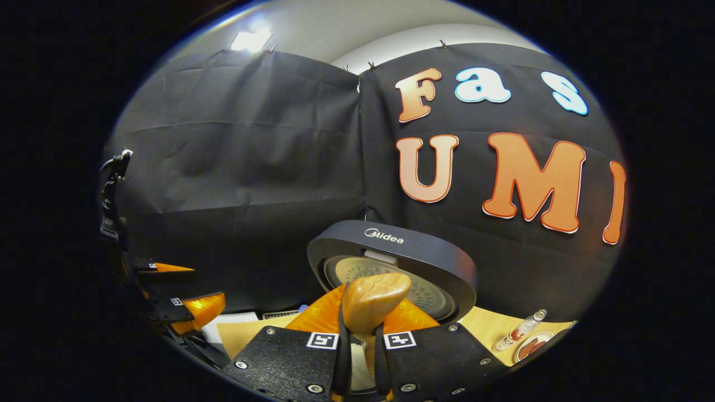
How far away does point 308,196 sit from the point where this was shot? It's about 87.8 cm away.
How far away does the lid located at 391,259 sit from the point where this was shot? It's about 13.2 cm away.
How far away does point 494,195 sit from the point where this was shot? It's about 46.8 cm away.
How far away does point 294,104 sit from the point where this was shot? It's about 75.1 cm away.
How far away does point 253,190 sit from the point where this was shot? It's about 71.5 cm away.
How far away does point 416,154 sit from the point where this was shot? It's about 69.8 cm away.
